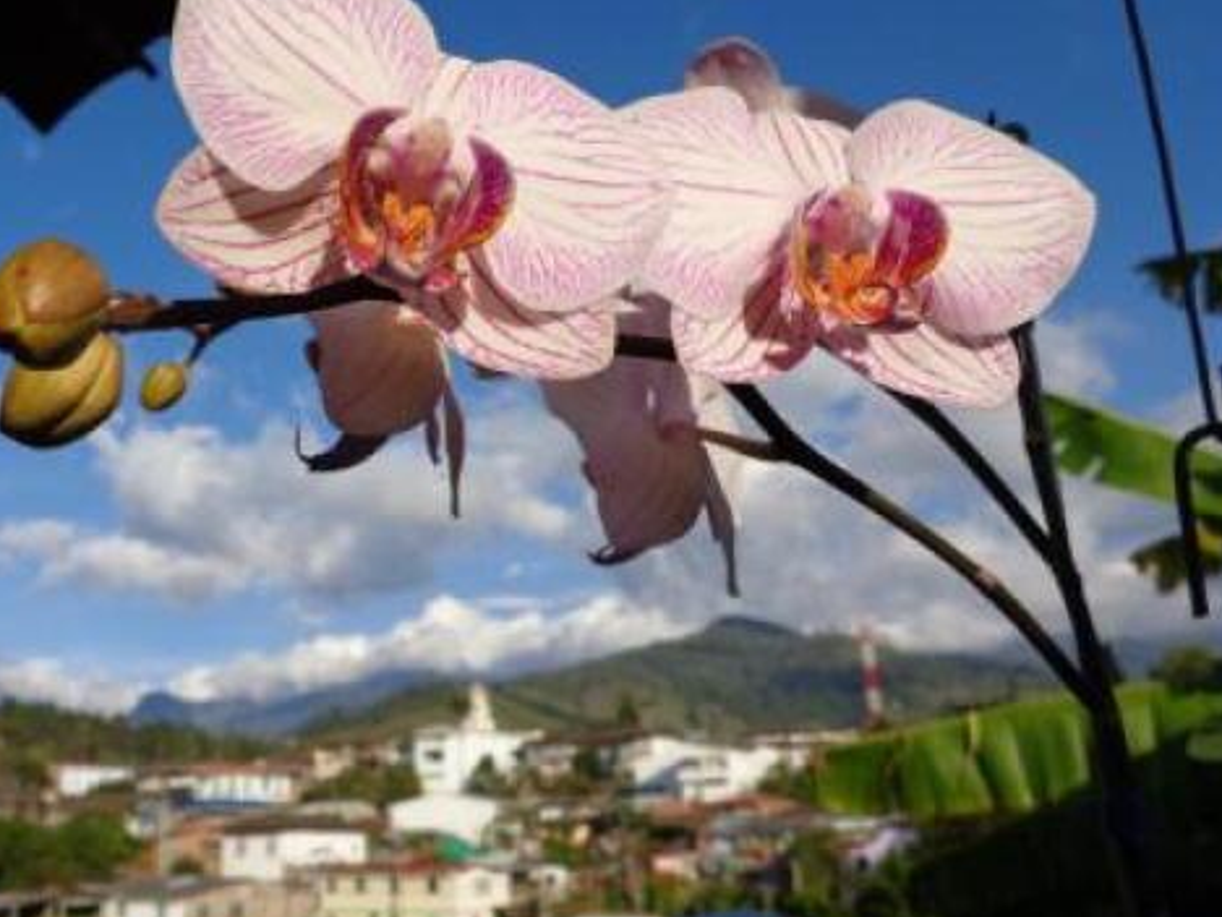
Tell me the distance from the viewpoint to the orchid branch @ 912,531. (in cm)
Maybe 40.8 cm.
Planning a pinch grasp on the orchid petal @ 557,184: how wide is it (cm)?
Something like 5.0 cm.
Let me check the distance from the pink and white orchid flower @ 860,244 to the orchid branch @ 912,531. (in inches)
Just about 2.2 in.
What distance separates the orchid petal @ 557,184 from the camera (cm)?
It's about 40.6 cm away.
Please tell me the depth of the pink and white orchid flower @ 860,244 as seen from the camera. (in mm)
I'd estimate 407 mm.
